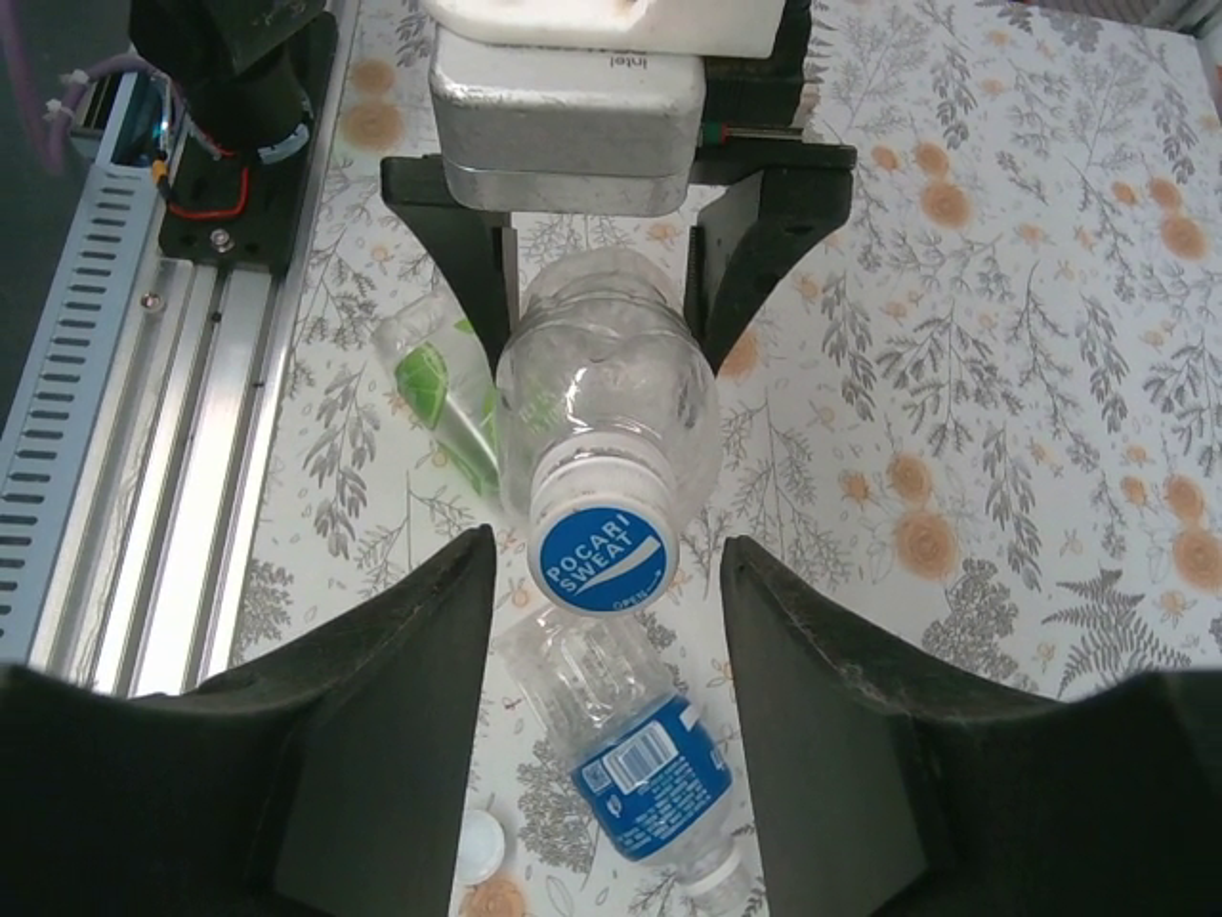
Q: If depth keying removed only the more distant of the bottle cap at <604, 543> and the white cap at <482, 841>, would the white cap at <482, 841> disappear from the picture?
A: yes
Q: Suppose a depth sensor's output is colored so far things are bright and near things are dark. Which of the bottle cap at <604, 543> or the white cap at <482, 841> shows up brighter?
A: the white cap
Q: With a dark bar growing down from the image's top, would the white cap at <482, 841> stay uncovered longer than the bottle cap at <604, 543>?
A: yes
